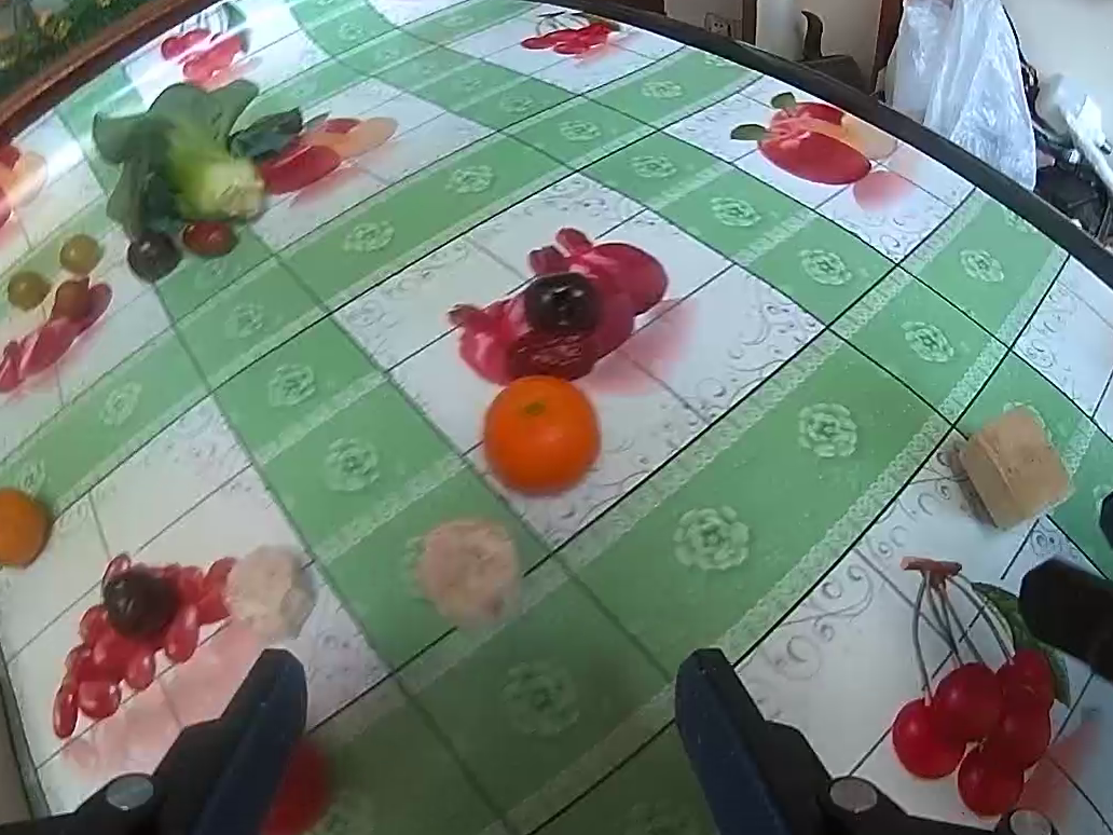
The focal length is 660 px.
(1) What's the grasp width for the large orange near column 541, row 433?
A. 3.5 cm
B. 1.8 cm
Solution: A. 3.5 cm
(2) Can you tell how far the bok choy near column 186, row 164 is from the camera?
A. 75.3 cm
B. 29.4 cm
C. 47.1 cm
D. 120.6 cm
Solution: B. 29.4 cm
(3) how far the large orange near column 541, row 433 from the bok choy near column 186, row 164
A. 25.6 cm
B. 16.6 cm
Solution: A. 25.6 cm
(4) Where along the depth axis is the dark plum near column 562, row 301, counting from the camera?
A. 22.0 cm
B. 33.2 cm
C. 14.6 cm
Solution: A. 22.0 cm
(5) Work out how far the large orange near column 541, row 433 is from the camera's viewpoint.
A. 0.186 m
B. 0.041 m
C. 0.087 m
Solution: A. 0.186 m
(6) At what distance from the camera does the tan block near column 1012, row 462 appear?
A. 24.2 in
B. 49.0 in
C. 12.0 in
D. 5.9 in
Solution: D. 5.9 in
